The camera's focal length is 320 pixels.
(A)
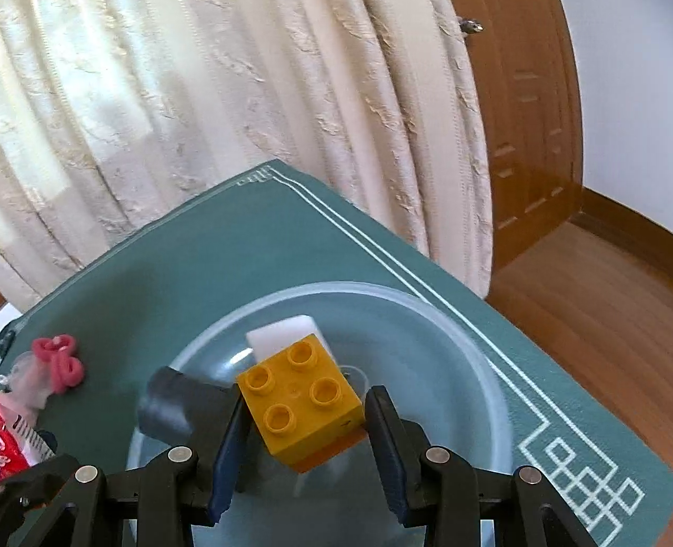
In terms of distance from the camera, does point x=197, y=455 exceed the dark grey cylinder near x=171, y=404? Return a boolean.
False
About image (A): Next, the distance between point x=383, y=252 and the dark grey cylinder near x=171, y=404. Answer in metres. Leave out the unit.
0.234
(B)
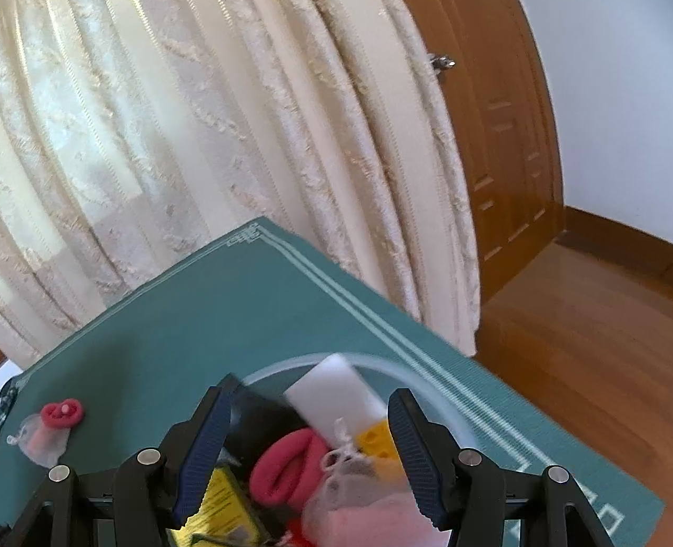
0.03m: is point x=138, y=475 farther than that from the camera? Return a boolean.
True
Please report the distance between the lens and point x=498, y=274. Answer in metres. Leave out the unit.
1.287
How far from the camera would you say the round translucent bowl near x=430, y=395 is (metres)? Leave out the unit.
0.199
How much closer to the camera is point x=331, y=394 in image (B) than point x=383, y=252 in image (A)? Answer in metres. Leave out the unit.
0.120
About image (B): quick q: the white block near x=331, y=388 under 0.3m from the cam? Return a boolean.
True
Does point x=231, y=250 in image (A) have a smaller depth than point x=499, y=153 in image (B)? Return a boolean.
True
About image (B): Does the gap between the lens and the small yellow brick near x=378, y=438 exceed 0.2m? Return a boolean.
False
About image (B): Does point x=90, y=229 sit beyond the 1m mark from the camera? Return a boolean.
False
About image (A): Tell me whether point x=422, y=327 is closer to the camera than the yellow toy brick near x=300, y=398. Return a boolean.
False
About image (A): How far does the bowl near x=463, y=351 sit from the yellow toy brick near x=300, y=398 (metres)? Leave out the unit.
0.115
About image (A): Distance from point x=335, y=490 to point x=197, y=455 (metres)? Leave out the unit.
0.119
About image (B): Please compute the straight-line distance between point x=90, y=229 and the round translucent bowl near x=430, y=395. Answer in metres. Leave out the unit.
0.665
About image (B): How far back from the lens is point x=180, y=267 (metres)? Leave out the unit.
0.620
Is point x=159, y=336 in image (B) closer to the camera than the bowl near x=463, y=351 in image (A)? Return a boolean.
False
